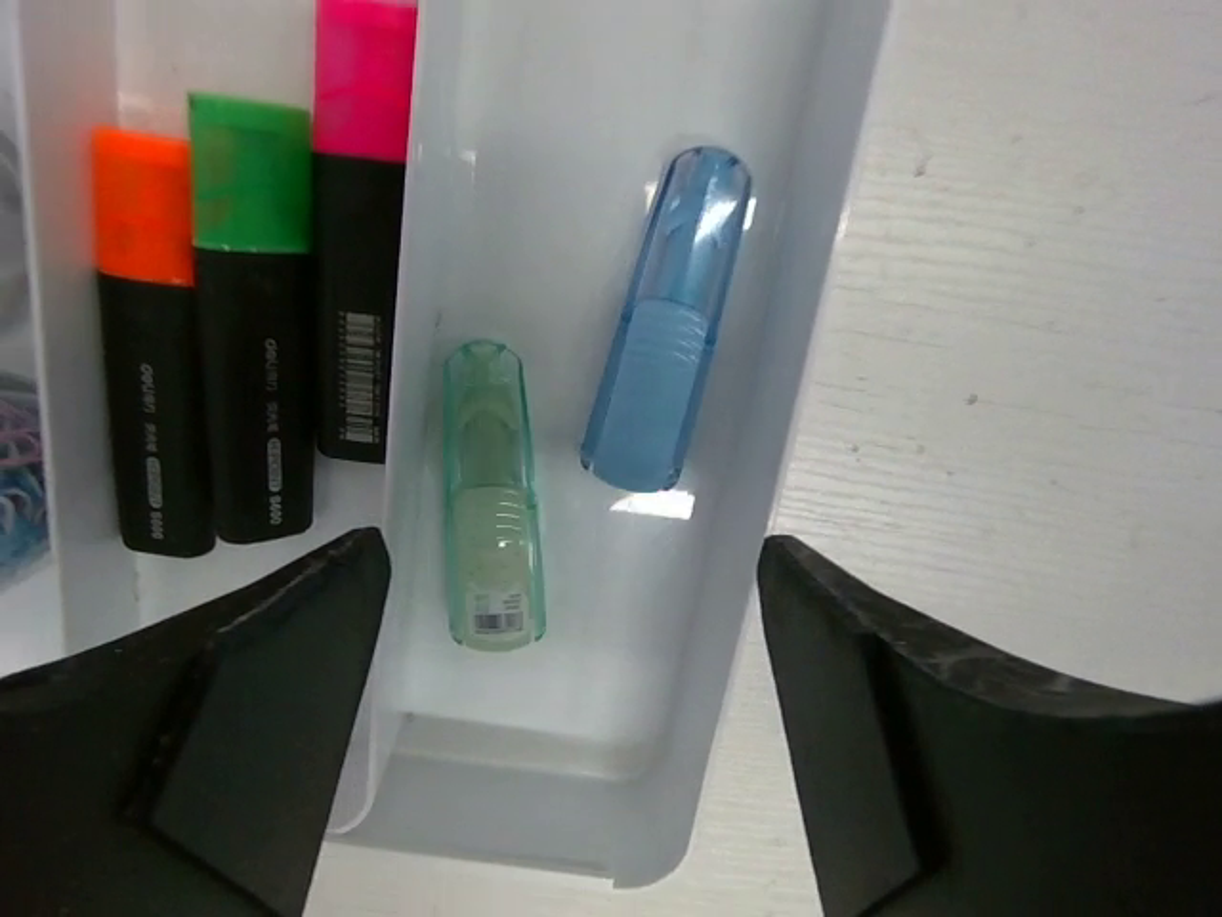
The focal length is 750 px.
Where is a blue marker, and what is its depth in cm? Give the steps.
Location: (642, 421)
Opposite edges: (623, 487), (721, 150)
Size in pixels = √((721 − 623)² + (487 − 150)²) = 351 px
Real size ≈ 8.6 cm
Depth = focal length × real size ÷ size in pixels = 750 × 8.6 ÷ 351 = 18.4 cm
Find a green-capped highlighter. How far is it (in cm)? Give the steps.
Location: (493, 553)
Opposite edges: (482, 340), (499, 649)
Size in pixels = √((499 − 482)² + (649 − 340)²) = 309 px
Real size ≈ 8.4 cm
Depth = focal length × real size ÷ size in pixels = 750 × 8.4 ÷ 309 = 20.4 cm
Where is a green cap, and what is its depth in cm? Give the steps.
Location: (249, 144)
Opposite edges: (250, 102), (250, 251)
Size in pixels = 251 − 102 = 149 px
Real size ≈ 3.1 cm
Depth = focal length × real size ÷ size in pixels = 750 × 3.1 ÷ 149 = 15.6 cm
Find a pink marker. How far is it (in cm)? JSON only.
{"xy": [367, 37], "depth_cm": 15.8}
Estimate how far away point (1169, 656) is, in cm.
23.0
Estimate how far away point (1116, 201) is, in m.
0.189
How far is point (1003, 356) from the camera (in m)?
0.201
